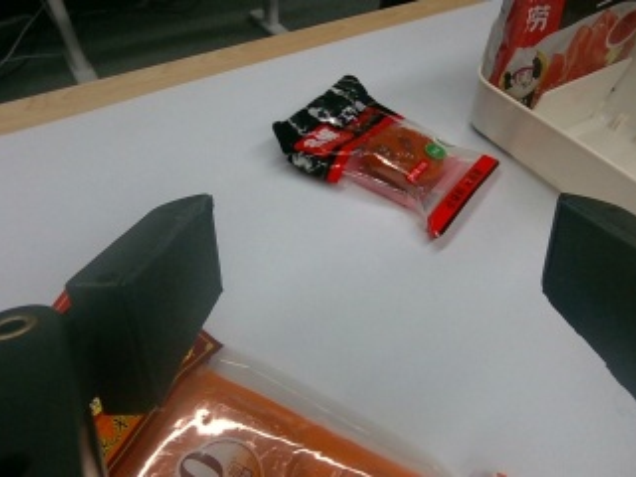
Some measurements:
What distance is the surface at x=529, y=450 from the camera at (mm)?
Somewhere near 206 mm.

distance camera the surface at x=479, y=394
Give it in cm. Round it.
22 cm, roughly.

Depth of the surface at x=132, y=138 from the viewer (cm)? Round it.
35 cm.

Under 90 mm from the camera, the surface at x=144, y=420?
No.

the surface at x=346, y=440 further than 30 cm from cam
No.

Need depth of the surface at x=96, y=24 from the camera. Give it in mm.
Close to 1840 mm.

